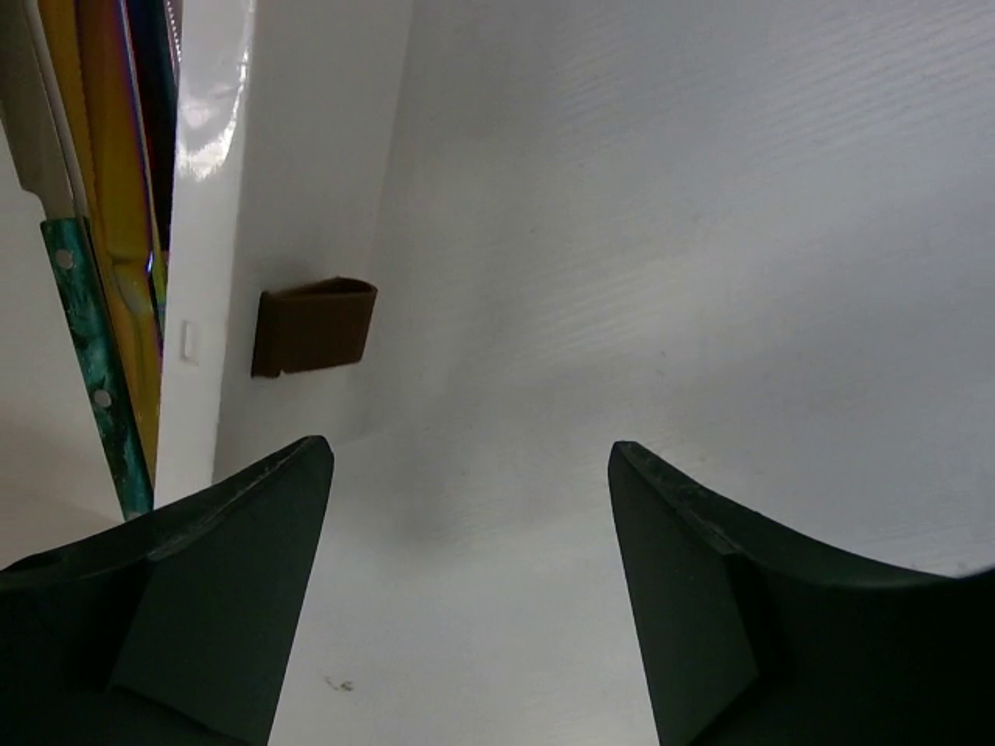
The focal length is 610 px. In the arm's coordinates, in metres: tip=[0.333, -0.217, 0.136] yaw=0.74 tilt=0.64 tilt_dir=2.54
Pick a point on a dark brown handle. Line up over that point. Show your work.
Dark brown handle: at (316, 327)
Spot straight below the gripper: (526, 353)
Offset right in the picture: about -0.035 m
Offset up in the picture: about 0.031 m
Picture right, in the arm's axes = (cos(yaw), sin(yaw)) = (cos(0.74), sin(0.74)) = (0.738, 0.674)
Picture up, in the arm's axes = (-sin(yaw), cos(yaw)) = (-0.674, 0.738)
Move = offset right * picture right + offset up * picture up = -0.035 * (0.738, 0.674) + 0.031 * (-0.674, 0.738) = (-0.047, -0.001) m
Goal = tip + move = (0.333, -0.217) + (-0.047, -0.001) = (0.286, -0.218) m
Length of the move = sqrt((-0.047)^2 + (-0.001)^2) = 0.047 m
Lined up before the move (within 0.02 m)? 0.047 >= 0.02, so no
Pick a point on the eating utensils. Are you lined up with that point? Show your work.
Eating utensils: at (97, 358)
Spot straight below the gripper: (526, 353)
Offset right in the picture: about -0.129 m
Offset up in the picture: about 0.013 m
Picture right, in the arm's axes = (cos(yaw), sin(yaw)) = (cos(0.74), sin(0.74)) = (0.738, 0.674)
Picture up, in the arm's axes = (-sin(yaw), cos(yaw)) = (-0.674, 0.738)
Move = offset right * picture right + offset up * picture up = -0.129 * (0.738, 0.674) + 0.013 * (-0.674, 0.738) = (-0.104, -0.077) m
Goal = tip + move = (0.333, -0.217) + (-0.104, -0.077) = (0.229, -0.294) m
Length of the move = sqrt((-0.104)^2 + (-0.077)^2) = 0.129 m
Lined up (within 0.02 m)? 0.129 >= 0.02, so no
